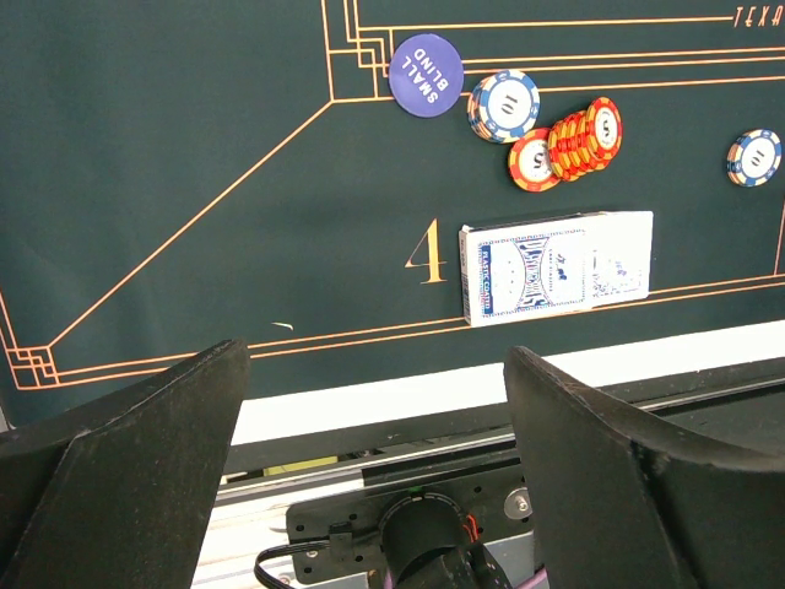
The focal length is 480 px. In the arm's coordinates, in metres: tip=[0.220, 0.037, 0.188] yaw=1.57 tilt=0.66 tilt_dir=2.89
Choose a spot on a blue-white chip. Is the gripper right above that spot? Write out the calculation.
Blue-white chip: at (756, 152)
Where the gripper would land: (334, 259)
Offset right in the image ≈ 0.310 m
Offset up in the image ≈ 0.074 m
Image right, in the arm's axes = (cos(yaw), sin(yaw)) = (cos(1.57), sin(1.57)) = (0.001, 1.000)
Image up, in the arm's axes = (-sin(yaw), cos(yaw)) = (-1.000, 0.001)
Move = offset right × image right + offset up × image up = 0.310 × (0.001, 1.000) + 0.074 × (-1.000, 0.001) = (-0.074, 0.310) m
New position = tip + move = (0.220, 0.037) + (-0.074, 0.310) = (0.146, 0.347) m
Distance to move = √((-0.074)² + 0.310²) = 0.319 m
Lined up (within 0.02 m)? 0.319 ≥ 0.02, so no
